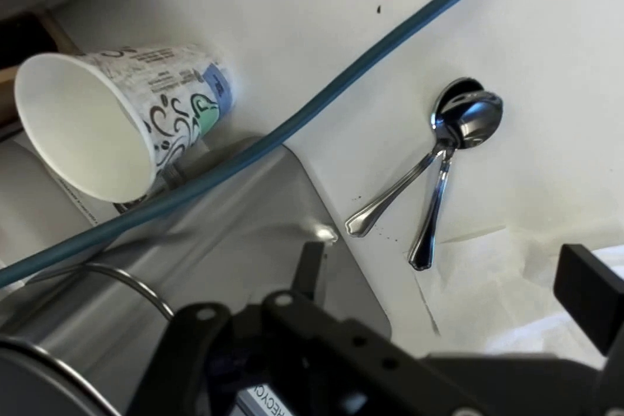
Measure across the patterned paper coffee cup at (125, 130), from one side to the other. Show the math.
True size ≈ 8.7 cm
Opposite edges: (120, 49), (131, 202)
Size in pixels = √((131 − 120)² + (202 − 49)²) = 153 px
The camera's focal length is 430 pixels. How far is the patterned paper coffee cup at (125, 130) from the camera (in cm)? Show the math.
Depth = focal length × true size / size in pixels = 430 × 8.7 / 153 = 24.5 cm
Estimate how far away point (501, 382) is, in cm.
8.8
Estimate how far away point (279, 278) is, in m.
0.29
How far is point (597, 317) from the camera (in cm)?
13.3
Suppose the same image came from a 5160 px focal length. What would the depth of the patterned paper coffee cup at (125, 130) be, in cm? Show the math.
Depth = focal length × true size / size in pixels = 5160 × 8.7 / 153 = 293.4 cm
